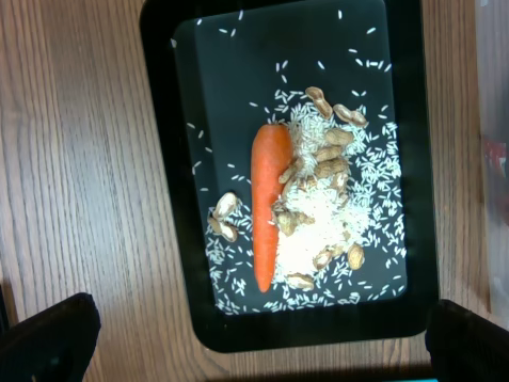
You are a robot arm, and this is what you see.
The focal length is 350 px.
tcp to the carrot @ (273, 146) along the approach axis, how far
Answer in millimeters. 173 millimeters.
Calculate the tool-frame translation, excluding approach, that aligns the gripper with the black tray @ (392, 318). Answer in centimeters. 11.0 centimeters right and 15.5 centimeters down.
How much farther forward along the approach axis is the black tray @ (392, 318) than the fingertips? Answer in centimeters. 14.7 centimeters.
